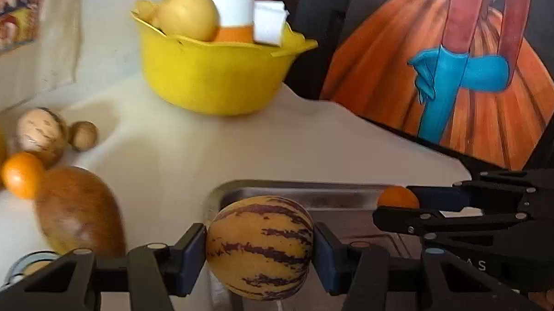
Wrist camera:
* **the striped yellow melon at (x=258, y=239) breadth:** 42 millimeters.
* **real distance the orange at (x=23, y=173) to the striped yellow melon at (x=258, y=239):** 181 millimeters.
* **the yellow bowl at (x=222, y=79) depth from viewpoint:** 329 millimeters.
